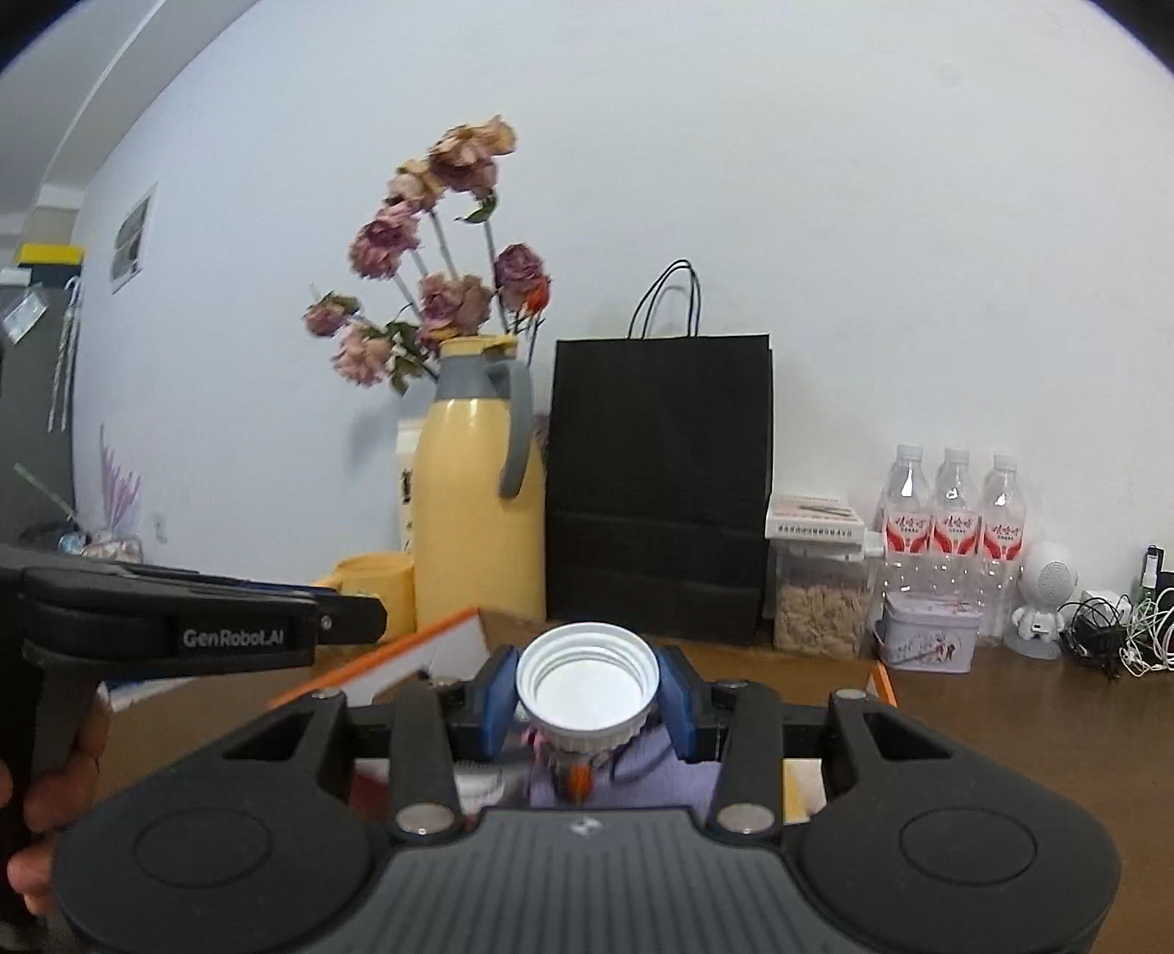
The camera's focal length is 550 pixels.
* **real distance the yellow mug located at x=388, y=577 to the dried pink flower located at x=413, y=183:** 17.9 inches
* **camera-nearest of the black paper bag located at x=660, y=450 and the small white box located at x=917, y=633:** the small white box
